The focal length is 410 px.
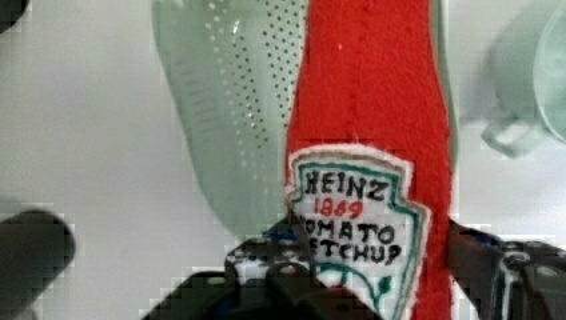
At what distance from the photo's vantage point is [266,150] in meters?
0.304

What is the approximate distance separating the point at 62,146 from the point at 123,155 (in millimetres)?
43

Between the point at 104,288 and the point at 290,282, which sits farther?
the point at 104,288

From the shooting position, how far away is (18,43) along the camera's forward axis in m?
0.291

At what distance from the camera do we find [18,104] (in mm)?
296

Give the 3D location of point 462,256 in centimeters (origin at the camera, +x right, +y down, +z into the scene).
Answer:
(6.0, 3.5, 14.3)

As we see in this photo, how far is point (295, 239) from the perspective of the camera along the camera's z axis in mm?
130

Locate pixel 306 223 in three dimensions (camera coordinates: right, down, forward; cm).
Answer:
(0.6, 2.3, 13.9)

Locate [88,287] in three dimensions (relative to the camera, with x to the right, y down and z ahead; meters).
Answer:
(-0.142, 0.094, 0.295)

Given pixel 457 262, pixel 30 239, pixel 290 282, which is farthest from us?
pixel 30 239

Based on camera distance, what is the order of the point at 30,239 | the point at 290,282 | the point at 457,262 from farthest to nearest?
the point at 30,239, the point at 457,262, the point at 290,282

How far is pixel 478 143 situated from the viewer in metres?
0.316

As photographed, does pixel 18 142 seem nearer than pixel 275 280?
No

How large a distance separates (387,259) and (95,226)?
23.9 cm

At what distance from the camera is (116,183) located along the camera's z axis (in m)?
0.307

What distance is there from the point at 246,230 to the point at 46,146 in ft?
0.517

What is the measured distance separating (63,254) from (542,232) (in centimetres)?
35.6

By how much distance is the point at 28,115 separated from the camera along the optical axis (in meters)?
0.297

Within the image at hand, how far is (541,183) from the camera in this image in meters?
0.318

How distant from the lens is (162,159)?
12.34 inches

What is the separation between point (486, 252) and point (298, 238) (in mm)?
58

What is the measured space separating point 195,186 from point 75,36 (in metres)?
0.136

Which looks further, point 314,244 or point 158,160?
point 158,160
